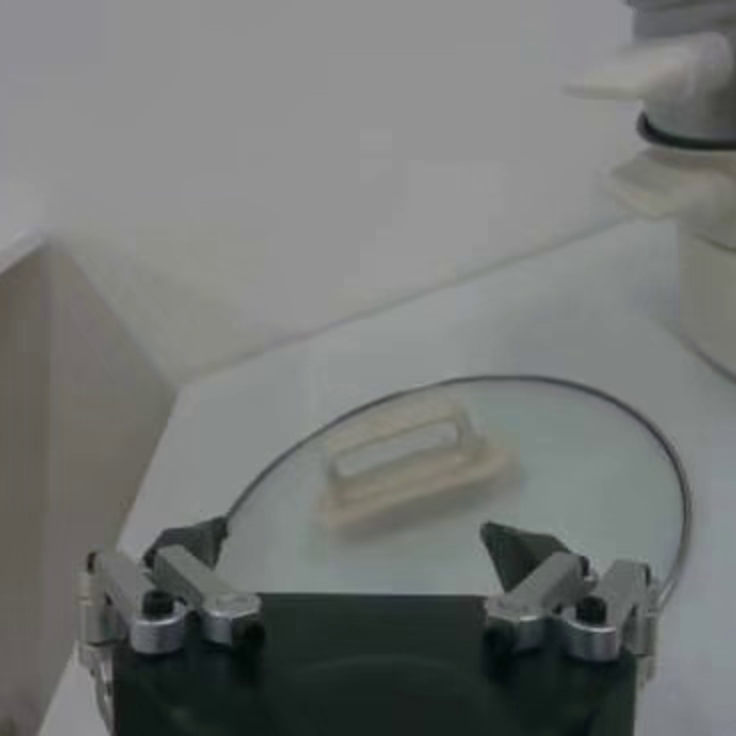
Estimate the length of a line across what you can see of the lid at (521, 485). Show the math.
Actual size ≈ 27.5 cm
Opposite edges: (253, 485), (687, 485)
Size in pixels = 687 - 253 = 434 px
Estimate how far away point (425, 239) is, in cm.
64.3
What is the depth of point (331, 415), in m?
0.526
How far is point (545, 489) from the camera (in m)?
0.371
